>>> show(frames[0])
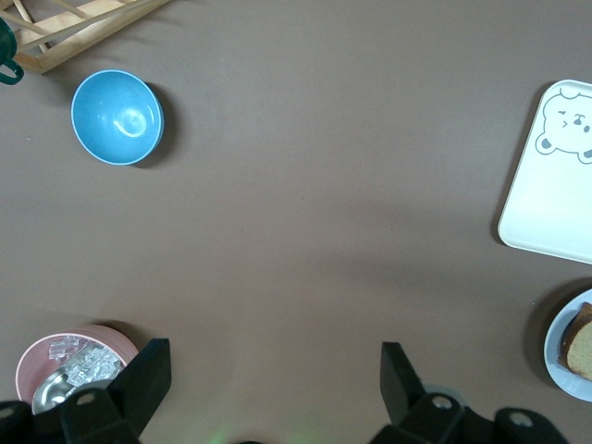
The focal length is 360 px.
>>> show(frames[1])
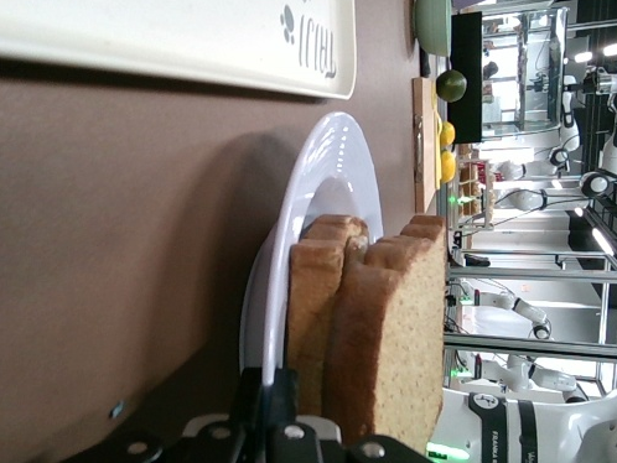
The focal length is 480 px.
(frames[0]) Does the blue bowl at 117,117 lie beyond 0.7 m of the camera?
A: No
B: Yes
A: No
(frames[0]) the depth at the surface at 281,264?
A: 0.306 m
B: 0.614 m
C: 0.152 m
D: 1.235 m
B: 0.614 m
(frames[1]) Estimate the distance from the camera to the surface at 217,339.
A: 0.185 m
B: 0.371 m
A: 0.185 m
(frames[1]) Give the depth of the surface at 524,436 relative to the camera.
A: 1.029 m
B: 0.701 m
B: 0.701 m
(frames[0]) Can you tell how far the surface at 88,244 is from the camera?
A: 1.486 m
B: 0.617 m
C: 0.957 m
B: 0.617 m
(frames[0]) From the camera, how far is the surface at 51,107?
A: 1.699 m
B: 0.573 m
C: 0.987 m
B: 0.573 m
